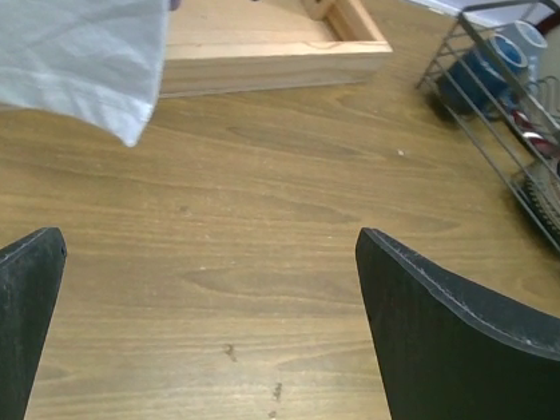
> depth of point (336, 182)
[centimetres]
It's 51.8 cm away.
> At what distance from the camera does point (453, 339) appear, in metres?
0.090 m.
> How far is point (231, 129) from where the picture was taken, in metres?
0.485 m, roughly.
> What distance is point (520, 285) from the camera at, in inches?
Depth: 22.6 in.
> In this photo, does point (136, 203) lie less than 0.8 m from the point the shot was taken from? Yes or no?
Yes
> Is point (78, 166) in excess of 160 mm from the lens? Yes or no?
Yes
